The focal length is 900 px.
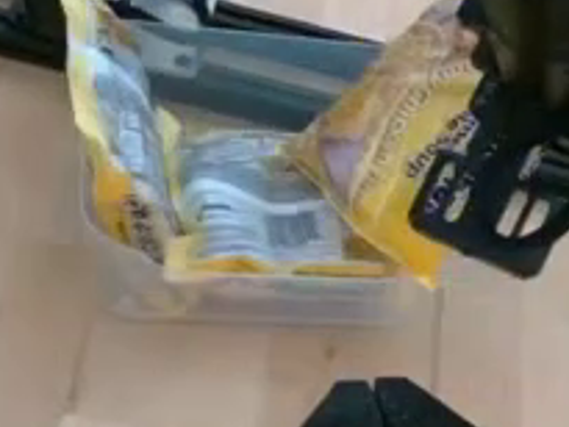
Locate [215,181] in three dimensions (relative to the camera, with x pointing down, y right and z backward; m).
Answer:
(-0.016, -0.036, -0.469)

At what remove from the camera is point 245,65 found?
0.56 metres

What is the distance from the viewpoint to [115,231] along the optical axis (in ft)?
1.27

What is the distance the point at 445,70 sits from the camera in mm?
420

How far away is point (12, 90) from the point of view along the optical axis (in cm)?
52.5

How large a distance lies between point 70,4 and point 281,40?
197 millimetres

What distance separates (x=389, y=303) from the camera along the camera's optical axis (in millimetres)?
488

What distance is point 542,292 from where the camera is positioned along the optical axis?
1.737 ft

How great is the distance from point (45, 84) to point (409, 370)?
268mm

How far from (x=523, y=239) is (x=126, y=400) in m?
0.21

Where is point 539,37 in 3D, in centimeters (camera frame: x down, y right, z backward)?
(-5.5, 8.0, -28.3)

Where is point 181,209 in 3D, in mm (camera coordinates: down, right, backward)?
(-1, -51, -449)

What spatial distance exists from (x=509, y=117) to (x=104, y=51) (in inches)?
6.99

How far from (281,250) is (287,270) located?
1.0 centimetres

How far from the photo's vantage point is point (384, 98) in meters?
0.43

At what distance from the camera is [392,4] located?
2.122 ft

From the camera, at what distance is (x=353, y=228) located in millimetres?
440

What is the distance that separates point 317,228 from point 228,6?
0.18 m
